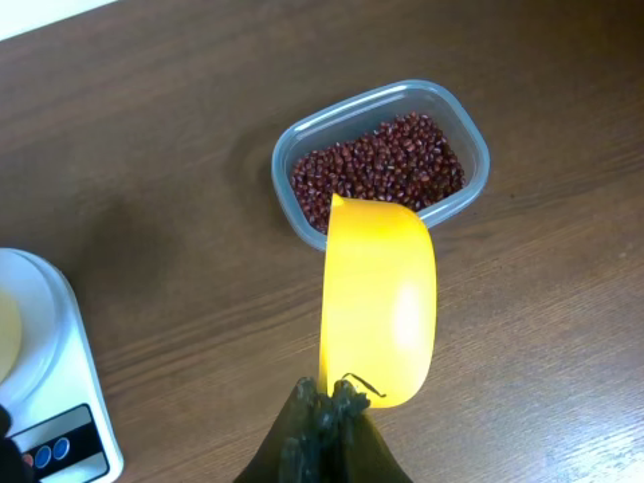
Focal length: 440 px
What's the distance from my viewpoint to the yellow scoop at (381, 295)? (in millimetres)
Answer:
95 mm
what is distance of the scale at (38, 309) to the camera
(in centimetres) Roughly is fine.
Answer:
35 cm
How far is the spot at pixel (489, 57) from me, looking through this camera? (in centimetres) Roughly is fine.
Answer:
45 cm
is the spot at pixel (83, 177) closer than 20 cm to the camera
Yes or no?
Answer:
No
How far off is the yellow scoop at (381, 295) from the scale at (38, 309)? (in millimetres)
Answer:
348 mm
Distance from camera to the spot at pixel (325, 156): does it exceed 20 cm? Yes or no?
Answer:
Yes
